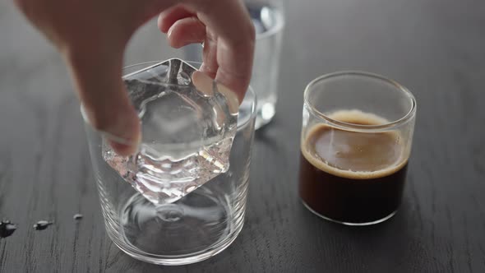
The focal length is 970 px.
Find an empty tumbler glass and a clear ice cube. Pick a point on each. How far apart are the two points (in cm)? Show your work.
Empty tumbler glass: pixel (190, 206), depth ≈ 51.7 cm
Clear ice cube: pixel (177, 131), depth ≈ 48.0 cm
Gap in the image plane ≈ 4.0 cm
Depth gap = 51.7 - 48.0 = 3.7 cm
Straight-line distance = √(gap in the image plane² + depth gap²) = √(4.0² + 3.7²) = 5.4 cm
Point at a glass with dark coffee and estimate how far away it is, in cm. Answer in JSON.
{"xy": [355, 147], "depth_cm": 50.5}
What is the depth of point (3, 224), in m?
0.511
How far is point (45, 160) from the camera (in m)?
0.562
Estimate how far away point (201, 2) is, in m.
0.429
